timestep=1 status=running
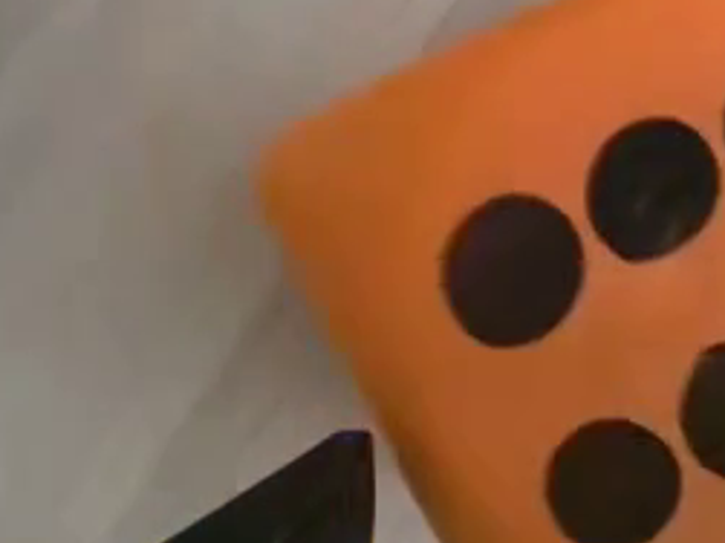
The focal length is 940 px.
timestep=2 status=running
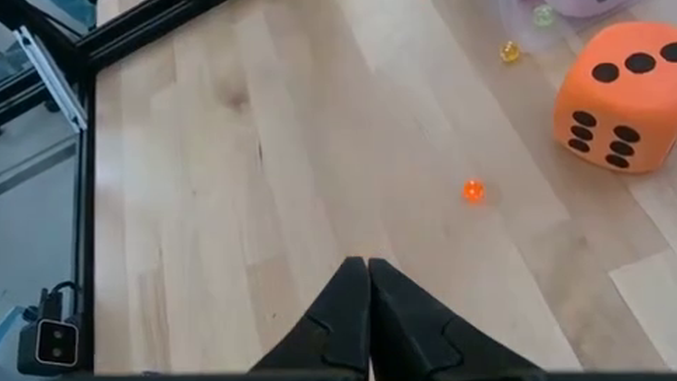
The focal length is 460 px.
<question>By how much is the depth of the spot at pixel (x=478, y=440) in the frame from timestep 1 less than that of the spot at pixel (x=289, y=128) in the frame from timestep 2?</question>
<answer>15.5 inches</answer>
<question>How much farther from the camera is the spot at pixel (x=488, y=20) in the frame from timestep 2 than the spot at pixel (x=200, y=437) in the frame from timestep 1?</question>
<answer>11.7 inches</answer>
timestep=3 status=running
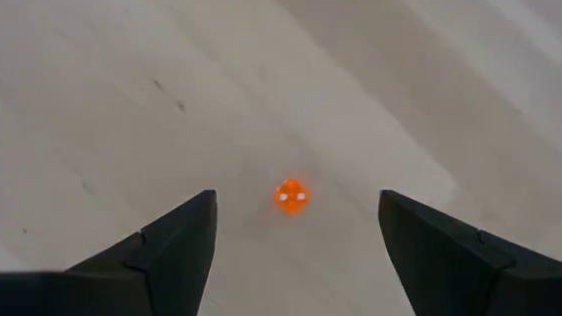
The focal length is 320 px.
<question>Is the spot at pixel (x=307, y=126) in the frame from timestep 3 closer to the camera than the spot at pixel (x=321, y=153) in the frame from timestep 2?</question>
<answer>yes</answer>
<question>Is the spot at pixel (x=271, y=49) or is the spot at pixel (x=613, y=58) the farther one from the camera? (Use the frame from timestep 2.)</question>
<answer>the spot at pixel (x=271, y=49)</answer>
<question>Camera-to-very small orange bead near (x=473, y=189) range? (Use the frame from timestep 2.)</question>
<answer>approx. 15.4 inches</answer>
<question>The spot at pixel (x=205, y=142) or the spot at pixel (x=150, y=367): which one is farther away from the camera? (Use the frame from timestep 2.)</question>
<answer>the spot at pixel (x=205, y=142)</answer>
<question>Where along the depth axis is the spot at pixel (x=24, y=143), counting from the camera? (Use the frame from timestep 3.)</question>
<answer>approx. 6.5 inches</answer>
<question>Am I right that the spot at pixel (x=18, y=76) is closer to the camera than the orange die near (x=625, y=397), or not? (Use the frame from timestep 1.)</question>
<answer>no</answer>
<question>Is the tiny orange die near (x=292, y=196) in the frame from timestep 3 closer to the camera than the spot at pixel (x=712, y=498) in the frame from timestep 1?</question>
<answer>no</answer>
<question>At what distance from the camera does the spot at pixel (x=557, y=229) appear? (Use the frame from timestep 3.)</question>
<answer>approx. 6.7 inches</answer>
